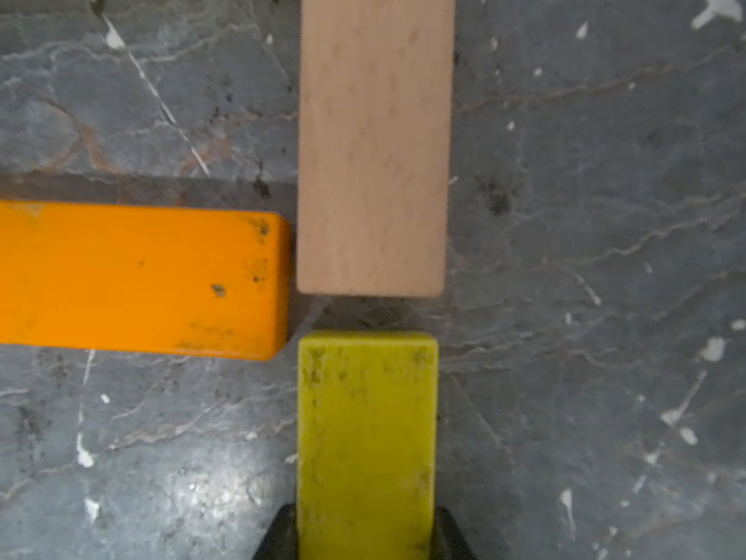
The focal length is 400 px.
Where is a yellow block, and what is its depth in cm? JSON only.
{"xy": [366, 376], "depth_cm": 7.9}
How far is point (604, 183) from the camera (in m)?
0.091
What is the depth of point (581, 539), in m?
0.097
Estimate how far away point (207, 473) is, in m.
0.097
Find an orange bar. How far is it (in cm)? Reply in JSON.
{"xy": [65, 275], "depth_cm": 8.0}
